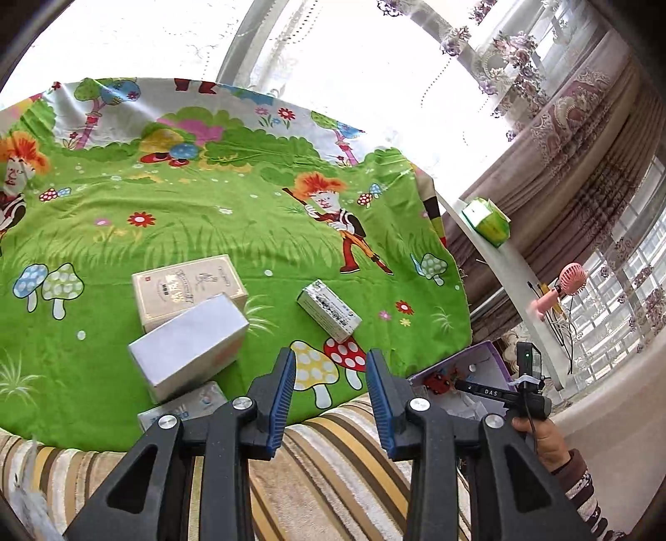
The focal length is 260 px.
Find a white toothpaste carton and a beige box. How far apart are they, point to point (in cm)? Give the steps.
White toothpaste carton: pixel (324, 307), depth ≈ 28.7 cm
Beige box: pixel (165, 291), depth ≈ 17.7 cm
Gap in the image plane ≈ 12.9 cm
Depth gap = 28.7 - 17.7 = 11.0 cm
Straight-line distance = √(gap in the image plane² + depth gap²) = √(12.9² + 11.0²) = 17.0 cm
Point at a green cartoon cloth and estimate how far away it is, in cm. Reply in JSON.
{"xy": [123, 177], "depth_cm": 28.6}
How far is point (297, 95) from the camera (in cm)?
51.0
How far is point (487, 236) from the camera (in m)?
0.618
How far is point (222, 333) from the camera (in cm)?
16.8
